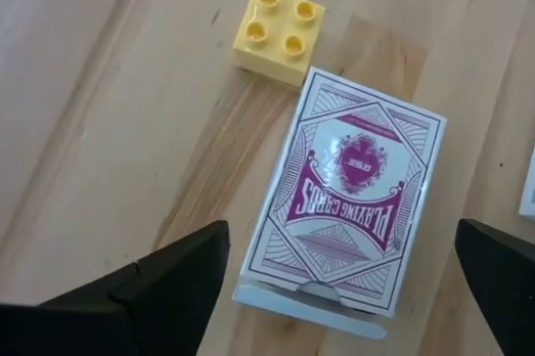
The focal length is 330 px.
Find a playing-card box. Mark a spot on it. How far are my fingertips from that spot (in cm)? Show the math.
Where the fingertips would meet: at (346, 232), depth ≈ 11.0 cm
Playing-card box: at (346, 201), depth ≈ 13.6 cm
Forward = object depth − fingertip depth = 13.6 − 11.0 = 2.6 cm
Right of the fingertips ≈ 0.2 cm
Down from the fingertips ≈ -0.8 cm
Straight-line distance = √(forward² + right² + down²) = √(2.6² + 0.2² + (-0.8)²) = 2.7 cm
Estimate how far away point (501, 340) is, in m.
0.085
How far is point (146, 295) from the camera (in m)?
0.062
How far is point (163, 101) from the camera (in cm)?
14.6
